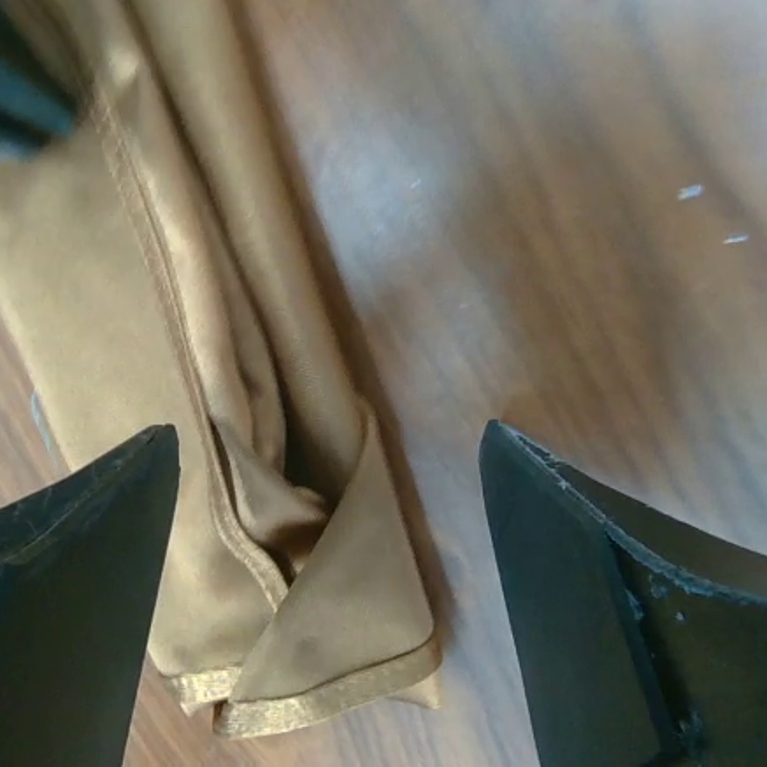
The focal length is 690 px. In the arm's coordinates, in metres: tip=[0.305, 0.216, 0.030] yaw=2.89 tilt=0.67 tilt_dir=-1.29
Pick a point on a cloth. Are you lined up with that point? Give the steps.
Cloth: pixel (141, 253)
Going straight down, the gripper lands at: (353, 412)
Error right in the image ≈ -0.052 m
Error up in the image ≈ 0.035 m
Image right, in the arm's axes = (cos(yaw), sin(yaw)) = (cos(2.89), sin(2.89)) = (-0.969, 0.249)
Image up, in the arm's axes = (-sin(yaw), cos(yaw)) = (-0.249, -0.969)
Move = error right · image right + error up · image up = -0.052 · (-0.969, 0.249) + 0.035 · (-0.249, -0.969) = (0.042, -0.047) m
Target = tip + move = (0.305, 0.216) + (0.042, -0.047) = (0.347, 0.169) m
Length of the move = √(0.042² + (-0.047)²) = 0.063 m
Lined up (within 0.02 m)? 0.063 ≥ 0.02, so no
